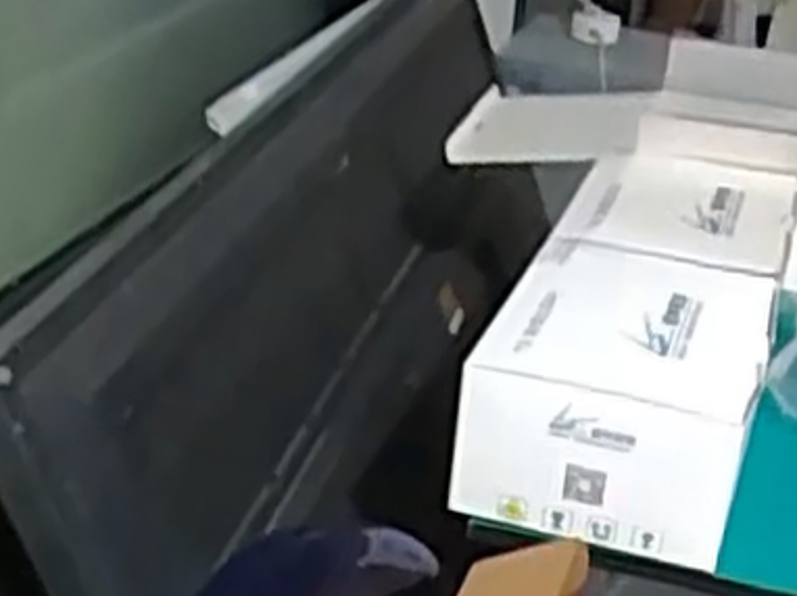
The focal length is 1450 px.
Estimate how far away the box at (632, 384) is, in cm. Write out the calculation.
Endpoints: (650, 254), (582, 542)
Physical size ≈ 23.4 cm
Size in pixels = √((650 - 582)² + (542 - 254)²) = 296 px
Distance = focal length × physical size / size in pixels = 1450 × 23.4 / 296 = 114.6 cm
